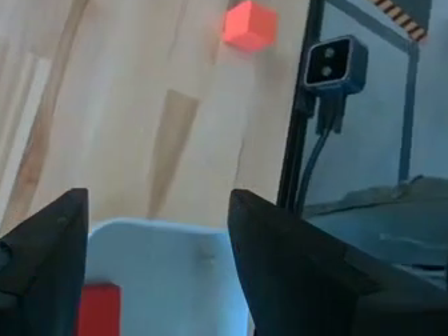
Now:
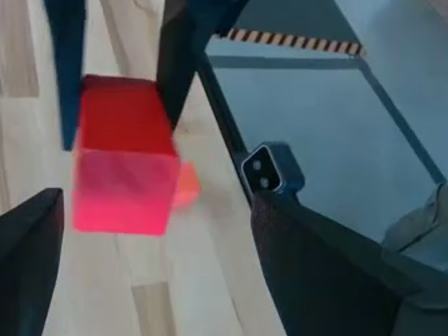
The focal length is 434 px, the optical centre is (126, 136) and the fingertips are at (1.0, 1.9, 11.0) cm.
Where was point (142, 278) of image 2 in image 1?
[180, 87]
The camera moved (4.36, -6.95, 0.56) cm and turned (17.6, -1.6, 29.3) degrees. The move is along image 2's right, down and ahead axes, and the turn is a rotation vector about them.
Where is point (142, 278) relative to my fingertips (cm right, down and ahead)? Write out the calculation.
Match in image 1: (180, 87)
Lens distortion: small
With the camera's turn undone = (180, 87) rotated by (-17.6, 1.6, -29.3) degrees = (195, 192)
Parallax in y = 192 - 278 = -86 px
Pixels from centre = 192 - 136 = 56 px
Depth = (focal length · move down - pixels from centre · move ahead) / parallax = (434 · (-6.95) - 56 · 0.56) / (-86) = (-3016.3 - 31.36) / (-86) = -3047.66 / (-86) = 35.4 cm
Right of the camera = (x - centre x) · depth / focal length = (142 - 126) · 35.4 / 434 = 1.3 cm
Down from the camera = (y - centre y) · depth / focal length = (278 - 136) · 35.4 / 434 = 11.6 cm
Offset = (right, down, depth) - fingertips = (1.3, 11.6, 35.4) - (1.0, 1.9, 11.0) = (0.3, 9.7, 24.4) cm
Between the fingers? no
